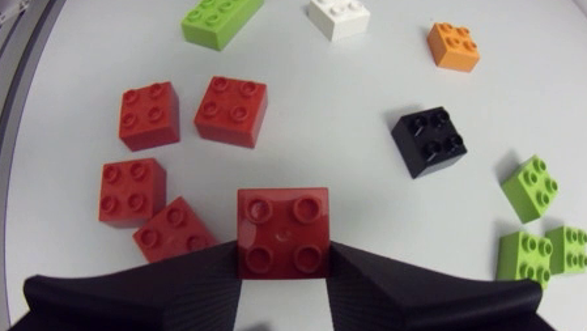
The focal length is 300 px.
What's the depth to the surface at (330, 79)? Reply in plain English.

From the lens, the surface at (330, 79) is about 18.2cm away.

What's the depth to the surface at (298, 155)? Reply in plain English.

From the lens, the surface at (298, 155) is about 16.0cm away.

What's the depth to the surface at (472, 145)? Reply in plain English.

From the lens, the surface at (472, 145) is about 16.8cm away.

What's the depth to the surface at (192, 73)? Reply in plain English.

From the lens, the surface at (192, 73) is about 18.0cm away.

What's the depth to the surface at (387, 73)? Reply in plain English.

From the lens, the surface at (387, 73) is about 18.7cm away.

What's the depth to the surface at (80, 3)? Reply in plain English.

From the lens, the surface at (80, 3) is about 22.3cm away.

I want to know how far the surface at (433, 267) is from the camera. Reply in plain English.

The depth at the surface at (433, 267) is 13.8cm.

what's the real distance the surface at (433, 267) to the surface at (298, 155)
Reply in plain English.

The estimated distance from the surface at (298, 155) to the surface at (433, 267) is 9.5cm.

